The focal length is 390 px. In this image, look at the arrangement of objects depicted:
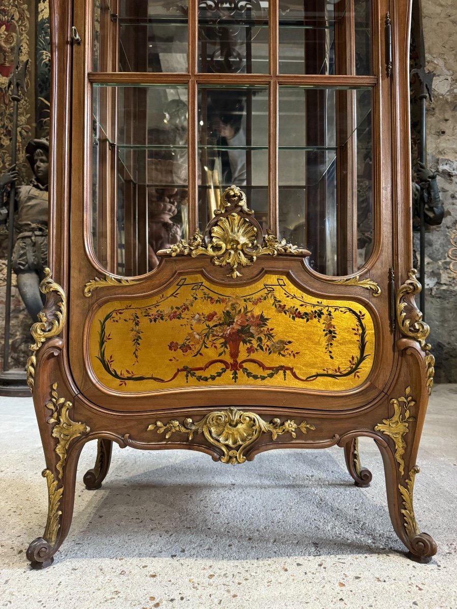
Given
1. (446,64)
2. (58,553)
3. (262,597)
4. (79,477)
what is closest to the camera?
(262,597)

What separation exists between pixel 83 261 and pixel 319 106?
726 millimetres

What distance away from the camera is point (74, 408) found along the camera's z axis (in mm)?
922

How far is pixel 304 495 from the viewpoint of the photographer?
1.24m

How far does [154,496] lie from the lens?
1232 millimetres

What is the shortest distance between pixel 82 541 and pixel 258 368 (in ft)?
2.07

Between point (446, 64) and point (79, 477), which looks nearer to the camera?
point (79, 477)

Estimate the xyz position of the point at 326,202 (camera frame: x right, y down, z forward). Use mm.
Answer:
(258, -269, 1017)

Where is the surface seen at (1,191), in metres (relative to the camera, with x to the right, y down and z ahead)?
(-1.77, -0.89, 3.02)

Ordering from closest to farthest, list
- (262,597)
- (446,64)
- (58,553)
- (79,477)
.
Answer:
(262,597) → (58,553) → (79,477) → (446,64)

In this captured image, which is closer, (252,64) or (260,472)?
(252,64)

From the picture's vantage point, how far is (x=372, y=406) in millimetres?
928

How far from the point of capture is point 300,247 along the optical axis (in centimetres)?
96

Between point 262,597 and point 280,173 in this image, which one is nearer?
point 262,597

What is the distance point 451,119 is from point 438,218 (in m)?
0.87

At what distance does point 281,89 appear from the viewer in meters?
0.98

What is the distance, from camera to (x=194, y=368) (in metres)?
0.94

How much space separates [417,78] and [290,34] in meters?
2.62

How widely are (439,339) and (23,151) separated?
3747 millimetres

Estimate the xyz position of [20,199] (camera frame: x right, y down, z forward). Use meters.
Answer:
(-1.63, -0.82, 3.02)

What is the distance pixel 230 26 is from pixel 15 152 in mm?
2688

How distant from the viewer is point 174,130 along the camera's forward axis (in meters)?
1.04

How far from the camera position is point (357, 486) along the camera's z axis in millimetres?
1311
